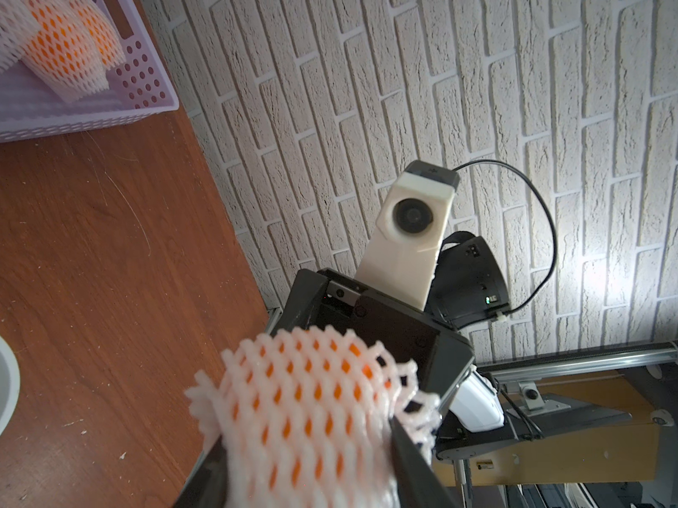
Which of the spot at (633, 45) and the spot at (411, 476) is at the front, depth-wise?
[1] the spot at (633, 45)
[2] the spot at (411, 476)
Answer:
[2]
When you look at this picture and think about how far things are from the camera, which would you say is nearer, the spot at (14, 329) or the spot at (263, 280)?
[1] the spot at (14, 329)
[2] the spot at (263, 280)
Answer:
[1]
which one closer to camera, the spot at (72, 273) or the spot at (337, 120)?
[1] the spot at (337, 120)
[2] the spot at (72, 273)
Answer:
[2]
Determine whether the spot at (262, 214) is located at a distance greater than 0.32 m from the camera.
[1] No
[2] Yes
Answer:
[2]
